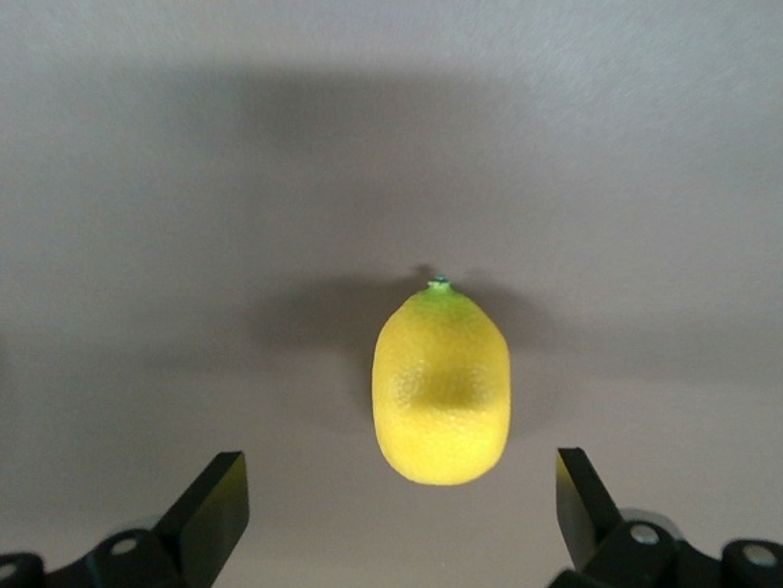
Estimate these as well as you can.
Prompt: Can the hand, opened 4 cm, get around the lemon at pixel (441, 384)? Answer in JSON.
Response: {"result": false}

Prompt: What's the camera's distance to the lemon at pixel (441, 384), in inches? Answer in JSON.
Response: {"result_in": 8}

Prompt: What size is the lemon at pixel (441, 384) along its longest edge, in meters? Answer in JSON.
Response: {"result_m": 0.09}

